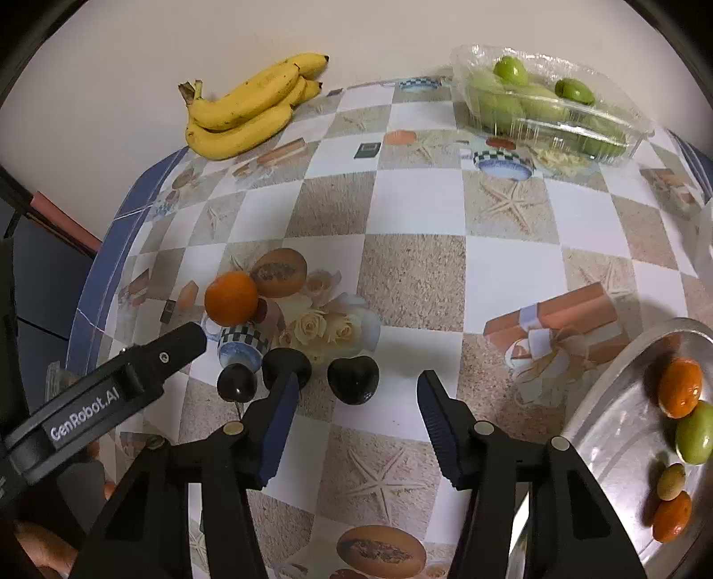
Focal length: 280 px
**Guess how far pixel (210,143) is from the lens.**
0.276 m.

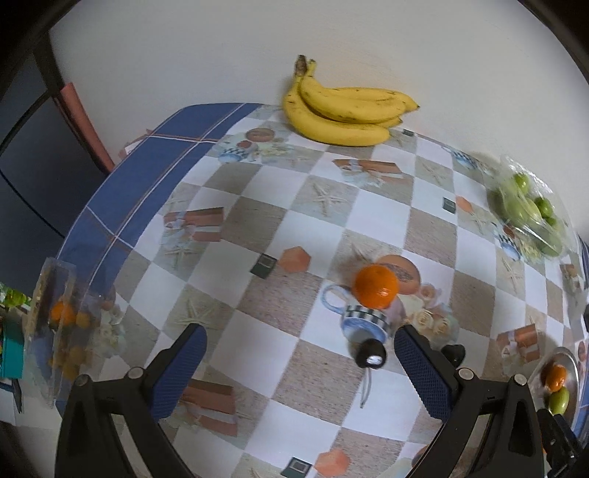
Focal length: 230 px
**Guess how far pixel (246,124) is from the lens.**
0.351 m.

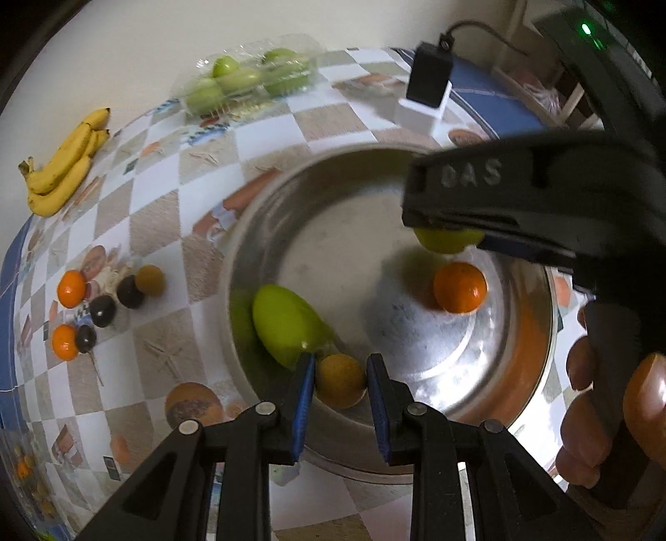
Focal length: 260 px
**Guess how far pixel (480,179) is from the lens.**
0.051 m.

